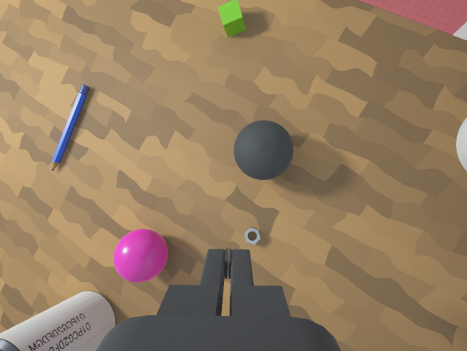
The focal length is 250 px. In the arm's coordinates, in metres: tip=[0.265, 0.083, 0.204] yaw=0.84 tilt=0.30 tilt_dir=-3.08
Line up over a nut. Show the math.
Nut: pixel (248, 237)
Spot straight below the gripper: (256, 225)
Offset right in the picture ≈ -0.008 m
Offset up in the picture ≈ -0.012 m
Picture right, in the arm's axes = (cos(yaw), sin(yaw)) = (cos(0.84), sin(0.84)) = (0.667, 0.745)
Picture up, in the arm's axes = (-sin(yaw), cos(yaw)) = (-0.745, 0.667)
Move = offset right × picture right + offset up × picture up = -0.008 × (0.667, 0.745) + (-0.012) × (-0.745, 0.667) = (0.004, -0.014) m
Goal = tip + move = (0.265, 0.083) + (0.004, -0.014) = (0.269, 0.069) m
Length of the move = √(0.004² + (-0.014)²) = 0.015 m
Already lined up (within 0.02 m)? 0.015 < 0.02, so yes
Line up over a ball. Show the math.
Ball: pixel (263, 150)
Spot straight below the gripper: (256, 225)
Offset right in the picture ≈ 0.014 m
Offset up in the picture ≈ 0.076 m
Picture right, in the arm's axes = (cos(yaw), sin(yaw)) = (cos(0.84), sin(0.84)) = (0.667, 0.745)
Picture up, in the arm's axes = (-sin(yaw), cos(yaw)) = (-0.745, 0.667)
Move = offset right × picture right + offset up × picture up = 0.014 × (0.667, 0.745) + 0.076 × (-0.745, 0.667) = (-0.047, 0.061) m
Goal = tip + move = (0.265, 0.083) + (-0.047, 0.061) = (0.218, 0.144) m
Length of the move = √((-0.047)² + 0.061²) = 0.077 m
Already lined up (within 0.02 m)? 0.077 ≥ 0.02, so no
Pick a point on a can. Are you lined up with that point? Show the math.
Can: pixel (63, 326)
Spot straight below the gripper: (256, 225)
Offset right in the picture ≈ -0.187 m
Offset up in the picture ≈ -0.098 m
Picture right, in the arm's axes = (cos(yaw), sin(yaw)) = (cos(0.84), sin(0.84)) = (0.667, 0.745)
Picture up, in the arm's axes = (-sin(yaw), cos(yaw)) = (-0.745, 0.667)
Move = offset right × picture right + offset up × picture up = -0.187 × (0.667, 0.745) + (-0.098) × (-0.745, 0.667) = (-0.052, -0.205) m
Goal = tip + move = (0.265, 0.083) + (-0.052, -0.205) = (0.213, -0.122) m
Length of the move = √((-0.052)² + (-0.205)²) = 0.211 m
Lined up (within 0.02 m)? 0.211 ≥ 0.02, so no
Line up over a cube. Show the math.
Cube: pixel (231, 17)
Spot straight below the gripper: (256, 225)
Offset right in the picture ≈ -0.024 m
Offset up in the picture ≈ 0.226 m
Picture right, in the arm's axes = (cos(yaw), sin(yaw)) = (cos(0.84), sin(0.84)) = (0.667, 0.745)
Picture up, in the arm's axes = (-sin(yaw), cos(yaw)) = (-0.745, 0.667)
Move = offset right × picture right + offset up × picture up = -0.024 × (0.667, 0.745) + 0.226 × (-0.745, 0.667) = (-0.184, 0.133) m
Goal = tip + move = (0.265, 0.083) + (-0.184, 0.133) = (0.081, 0.216) m
Length of the move = √((-0.184)² + 0.133²) = 0.227 m
Already lined up (within 0.02 m)? 0.227 ≥ 0.02, so no
